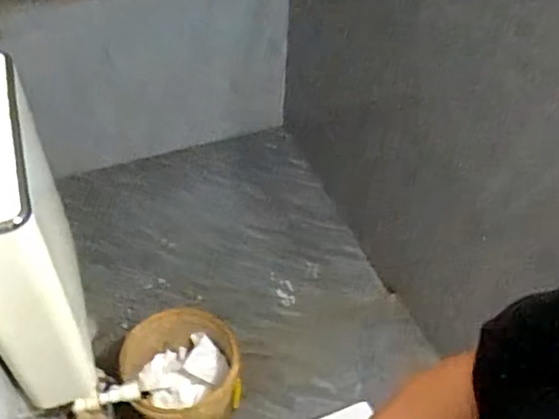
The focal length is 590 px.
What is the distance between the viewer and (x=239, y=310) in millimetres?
1722

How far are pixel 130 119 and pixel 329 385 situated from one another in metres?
1.123

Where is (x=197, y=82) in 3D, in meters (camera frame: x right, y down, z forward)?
(-0.268, -0.416, 1.912)

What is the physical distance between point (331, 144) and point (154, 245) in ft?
2.249

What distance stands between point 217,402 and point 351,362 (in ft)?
1.621

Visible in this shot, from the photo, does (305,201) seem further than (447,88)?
Yes

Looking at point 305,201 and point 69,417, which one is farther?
point 305,201

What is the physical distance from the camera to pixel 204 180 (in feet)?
6.615

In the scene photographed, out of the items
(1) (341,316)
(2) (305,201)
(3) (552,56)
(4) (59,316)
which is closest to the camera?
(4) (59,316)

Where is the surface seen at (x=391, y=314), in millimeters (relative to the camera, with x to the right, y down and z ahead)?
(327, 309, 1747)

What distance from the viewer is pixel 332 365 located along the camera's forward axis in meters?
1.594

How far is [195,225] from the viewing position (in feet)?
6.216

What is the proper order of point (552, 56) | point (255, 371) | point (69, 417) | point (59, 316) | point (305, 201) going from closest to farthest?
point (59, 316) → point (552, 56) → point (69, 417) → point (255, 371) → point (305, 201)

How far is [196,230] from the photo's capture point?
6.175ft

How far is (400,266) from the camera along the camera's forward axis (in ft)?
5.782

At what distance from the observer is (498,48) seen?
3.696 feet

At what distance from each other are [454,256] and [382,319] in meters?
0.273

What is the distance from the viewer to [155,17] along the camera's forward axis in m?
1.601

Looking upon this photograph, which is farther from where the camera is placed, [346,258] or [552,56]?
[346,258]

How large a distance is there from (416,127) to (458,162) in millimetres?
151

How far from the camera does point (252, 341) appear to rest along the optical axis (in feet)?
5.168

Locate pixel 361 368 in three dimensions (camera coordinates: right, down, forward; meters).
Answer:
(0.220, 0.430, 1.602)

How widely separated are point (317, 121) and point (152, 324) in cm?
93.5
